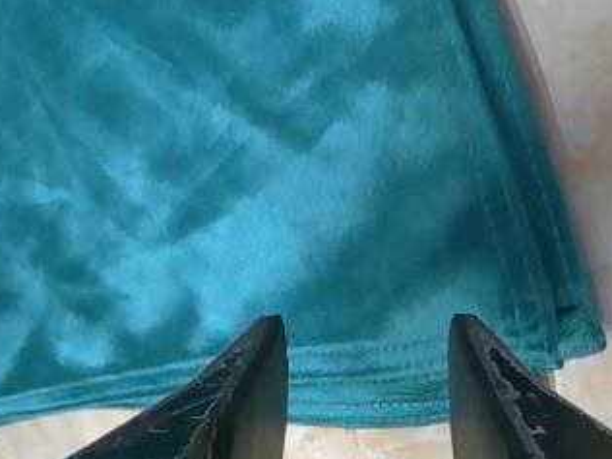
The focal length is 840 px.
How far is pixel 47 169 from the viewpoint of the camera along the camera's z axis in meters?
0.242

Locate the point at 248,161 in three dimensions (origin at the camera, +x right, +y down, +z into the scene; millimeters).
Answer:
(-12, -15, 191)

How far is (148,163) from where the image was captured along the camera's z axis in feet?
0.699

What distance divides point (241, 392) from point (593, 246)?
73 mm

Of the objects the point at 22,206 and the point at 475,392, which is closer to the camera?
the point at 475,392

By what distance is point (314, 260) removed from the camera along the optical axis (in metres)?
0.189

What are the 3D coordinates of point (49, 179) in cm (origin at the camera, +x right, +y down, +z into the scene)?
(-7.1, -1.4, 24.4)

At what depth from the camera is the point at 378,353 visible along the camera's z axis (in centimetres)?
18.6

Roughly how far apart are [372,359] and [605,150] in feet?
0.246

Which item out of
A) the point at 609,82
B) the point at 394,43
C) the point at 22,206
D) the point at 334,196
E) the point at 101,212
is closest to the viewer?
the point at 609,82

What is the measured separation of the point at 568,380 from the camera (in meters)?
0.159

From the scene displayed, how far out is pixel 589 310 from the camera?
147 millimetres

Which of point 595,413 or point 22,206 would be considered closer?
point 595,413

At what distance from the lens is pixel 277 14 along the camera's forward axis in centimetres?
17.0

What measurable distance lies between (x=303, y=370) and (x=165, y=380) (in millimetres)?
57

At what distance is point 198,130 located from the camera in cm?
19.7

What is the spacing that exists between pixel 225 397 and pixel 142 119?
11.9 centimetres

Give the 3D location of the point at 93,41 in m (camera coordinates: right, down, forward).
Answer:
(-0.051, -0.046, 0.210)

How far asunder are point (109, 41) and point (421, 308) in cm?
9.9

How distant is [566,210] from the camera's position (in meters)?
0.145

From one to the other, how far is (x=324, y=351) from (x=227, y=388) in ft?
0.296

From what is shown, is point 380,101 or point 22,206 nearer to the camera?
point 380,101

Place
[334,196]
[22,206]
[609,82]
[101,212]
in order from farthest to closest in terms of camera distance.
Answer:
[22,206] > [101,212] > [334,196] > [609,82]
